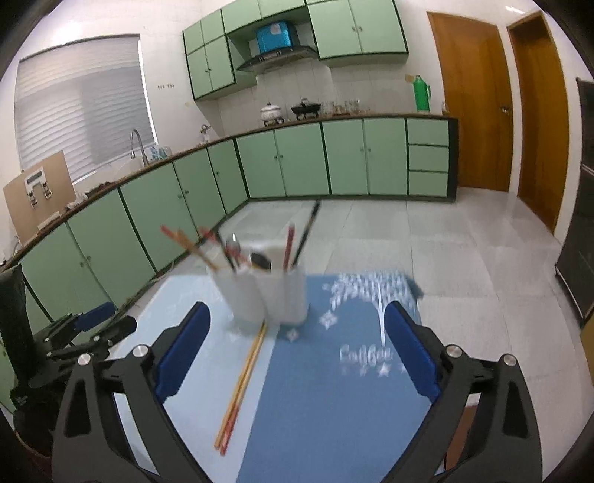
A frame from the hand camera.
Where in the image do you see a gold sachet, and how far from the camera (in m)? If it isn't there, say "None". None
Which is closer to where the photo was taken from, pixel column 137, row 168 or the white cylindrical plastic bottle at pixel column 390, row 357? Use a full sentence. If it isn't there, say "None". None
distance camera pixel column 413, row 224
Use a full sentence. Measured from the camera, pixel column 413, row 224 is 1.540 meters away.
What depth would a depth sensor at the camera report for pixel column 196, row 388? Use a full sentence. The camera's distance to pixel column 196, row 388 comes out to 0.277 meters.
Point to the white utensil holder. If it isn't there, say "None". column 267, row 294
From this vantage point, how far off is the white tree-shaped motif? Use a full sentence. If it isn't there, say "None". From where the picture was taken, the white tree-shaped motif is about 0.395 meters away.
